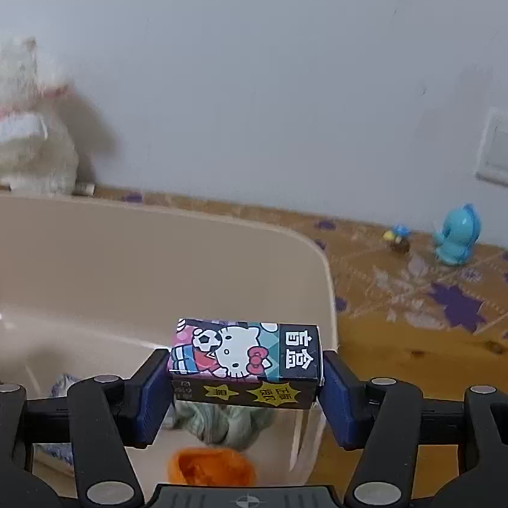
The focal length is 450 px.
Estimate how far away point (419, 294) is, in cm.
43.5
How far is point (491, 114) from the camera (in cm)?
46.3
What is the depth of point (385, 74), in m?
0.47
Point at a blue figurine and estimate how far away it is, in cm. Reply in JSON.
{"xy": [460, 232], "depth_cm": 46.5}
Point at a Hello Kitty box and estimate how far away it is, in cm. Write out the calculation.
Location: (237, 363)
Edges: (169, 359), (322, 368)
Apparent span = sqrt((322 - 169)^2 + (368 - 359)^2) = 153 px
Actual span ≈ 4.4 cm
Depth = focal length * actual span / apparent span = 450 * 4.4 / 153 = 12.9 cm
